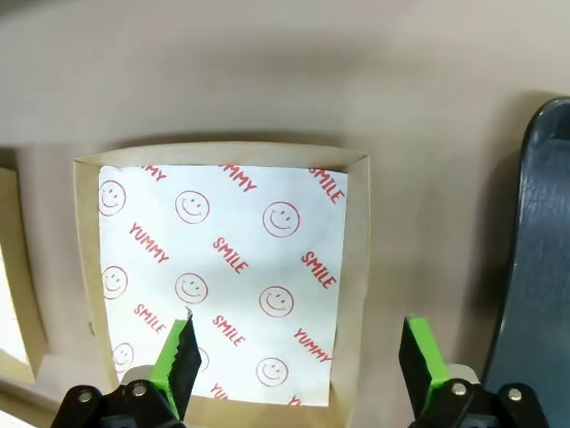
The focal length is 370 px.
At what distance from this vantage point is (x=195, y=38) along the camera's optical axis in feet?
0.547

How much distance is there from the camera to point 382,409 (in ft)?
0.655

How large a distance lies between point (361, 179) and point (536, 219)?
9.8cm

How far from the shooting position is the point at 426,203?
0.173m

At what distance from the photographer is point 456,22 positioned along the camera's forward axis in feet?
0.504

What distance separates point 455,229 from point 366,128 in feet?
0.220

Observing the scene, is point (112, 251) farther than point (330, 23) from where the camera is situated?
Yes

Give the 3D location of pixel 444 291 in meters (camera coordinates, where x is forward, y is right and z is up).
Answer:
(0.181, 0.084, -0.040)

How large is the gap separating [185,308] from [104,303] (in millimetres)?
53

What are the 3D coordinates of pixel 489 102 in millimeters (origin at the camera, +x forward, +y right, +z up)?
(160, 100, 56)

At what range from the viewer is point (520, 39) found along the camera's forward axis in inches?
5.95

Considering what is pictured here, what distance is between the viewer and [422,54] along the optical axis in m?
0.159

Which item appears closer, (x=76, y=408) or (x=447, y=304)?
(x=76, y=408)

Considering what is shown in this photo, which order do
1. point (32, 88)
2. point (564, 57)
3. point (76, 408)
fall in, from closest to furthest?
point (76, 408) → point (564, 57) → point (32, 88)

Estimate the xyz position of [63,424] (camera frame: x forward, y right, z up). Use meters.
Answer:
(0.071, -0.056, -0.052)

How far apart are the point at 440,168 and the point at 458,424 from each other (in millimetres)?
125

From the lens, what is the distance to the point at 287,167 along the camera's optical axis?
17.6 cm

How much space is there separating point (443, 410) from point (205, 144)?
143 mm

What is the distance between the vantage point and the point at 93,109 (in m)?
0.178

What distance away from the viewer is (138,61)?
0.171 m

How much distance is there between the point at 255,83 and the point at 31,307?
19.7cm

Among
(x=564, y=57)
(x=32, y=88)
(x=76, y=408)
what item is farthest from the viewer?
(x=32, y=88)

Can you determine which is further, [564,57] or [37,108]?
[37,108]
